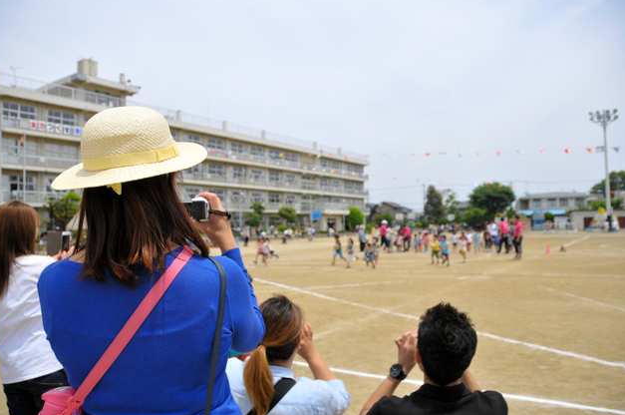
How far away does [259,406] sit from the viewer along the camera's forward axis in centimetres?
201

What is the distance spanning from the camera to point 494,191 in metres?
61.1

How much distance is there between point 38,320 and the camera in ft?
8.05

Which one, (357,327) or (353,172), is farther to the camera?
(353,172)

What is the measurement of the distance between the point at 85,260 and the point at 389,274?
512 inches

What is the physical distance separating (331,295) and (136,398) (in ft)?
29.1

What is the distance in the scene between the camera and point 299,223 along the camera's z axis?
205ft

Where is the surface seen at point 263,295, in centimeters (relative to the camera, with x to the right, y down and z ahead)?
(-123, 222, 1007)

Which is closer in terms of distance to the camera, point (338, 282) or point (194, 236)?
point (194, 236)

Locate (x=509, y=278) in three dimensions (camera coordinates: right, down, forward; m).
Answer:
(5.74, 2.07, 11.68)

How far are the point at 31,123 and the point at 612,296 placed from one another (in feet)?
136

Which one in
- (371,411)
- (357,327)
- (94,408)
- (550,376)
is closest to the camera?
(94,408)

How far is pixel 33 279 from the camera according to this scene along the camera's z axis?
8.05ft

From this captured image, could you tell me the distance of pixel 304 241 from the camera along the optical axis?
43.1 metres

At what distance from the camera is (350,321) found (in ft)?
23.8

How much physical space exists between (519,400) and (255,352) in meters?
3.29

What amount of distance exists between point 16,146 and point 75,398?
4249cm

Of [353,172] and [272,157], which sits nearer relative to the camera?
[272,157]

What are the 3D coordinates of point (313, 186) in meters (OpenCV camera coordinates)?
(0.15, -3.45, 64.55)

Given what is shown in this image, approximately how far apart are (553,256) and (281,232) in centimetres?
3624

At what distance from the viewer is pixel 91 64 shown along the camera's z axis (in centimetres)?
4133

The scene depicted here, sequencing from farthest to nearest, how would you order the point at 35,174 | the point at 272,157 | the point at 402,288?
the point at 272,157
the point at 35,174
the point at 402,288

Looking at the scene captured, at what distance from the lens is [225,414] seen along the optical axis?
4.27 ft
